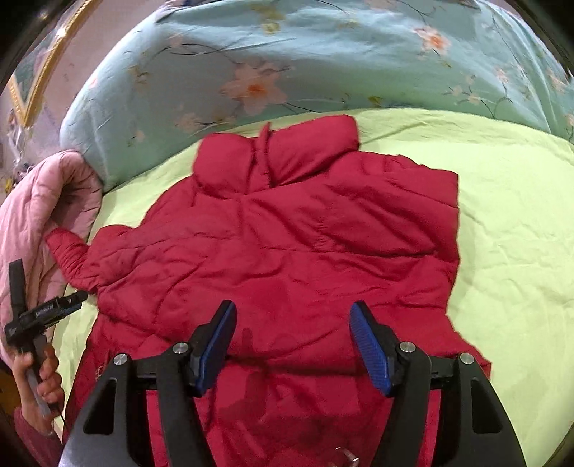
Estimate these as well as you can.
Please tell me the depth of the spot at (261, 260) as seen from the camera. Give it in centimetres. 18.5
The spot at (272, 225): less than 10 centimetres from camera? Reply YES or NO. NO
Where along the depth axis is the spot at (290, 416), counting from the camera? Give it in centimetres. 11.9
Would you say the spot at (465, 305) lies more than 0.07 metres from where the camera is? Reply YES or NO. YES
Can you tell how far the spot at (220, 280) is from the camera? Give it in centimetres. 16.9
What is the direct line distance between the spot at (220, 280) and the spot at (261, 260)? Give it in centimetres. 3.9
